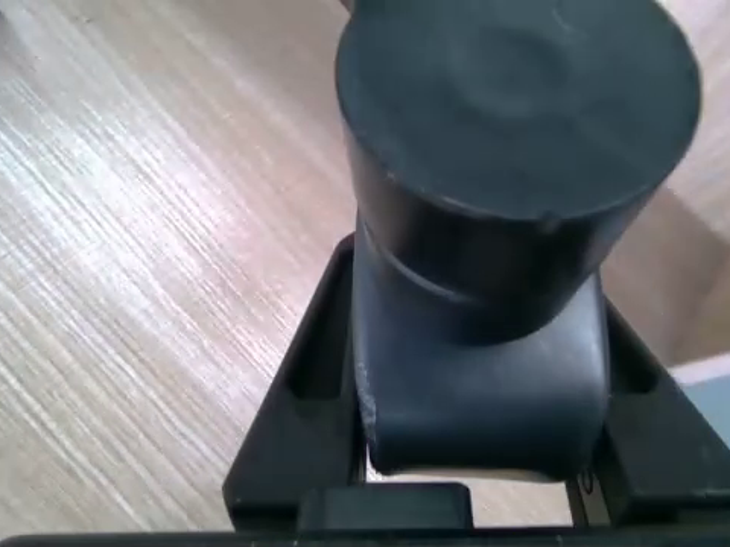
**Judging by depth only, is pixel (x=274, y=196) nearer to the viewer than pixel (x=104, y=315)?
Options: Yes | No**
No

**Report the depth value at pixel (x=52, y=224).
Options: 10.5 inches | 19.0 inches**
10.5 inches

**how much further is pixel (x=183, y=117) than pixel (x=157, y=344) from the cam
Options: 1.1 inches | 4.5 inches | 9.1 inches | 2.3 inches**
2.3 inches

